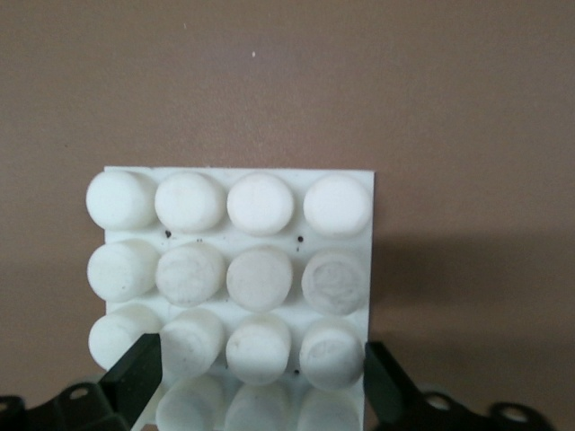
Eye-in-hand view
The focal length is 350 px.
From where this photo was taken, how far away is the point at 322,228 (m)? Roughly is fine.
0.14 meters
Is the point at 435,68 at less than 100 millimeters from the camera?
no
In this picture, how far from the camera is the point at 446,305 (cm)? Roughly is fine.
16 centimeters
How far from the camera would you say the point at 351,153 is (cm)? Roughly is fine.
16 centimeters
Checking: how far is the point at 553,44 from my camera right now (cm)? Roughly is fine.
15 centimeters
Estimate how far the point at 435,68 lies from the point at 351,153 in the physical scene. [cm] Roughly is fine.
5 centimeters
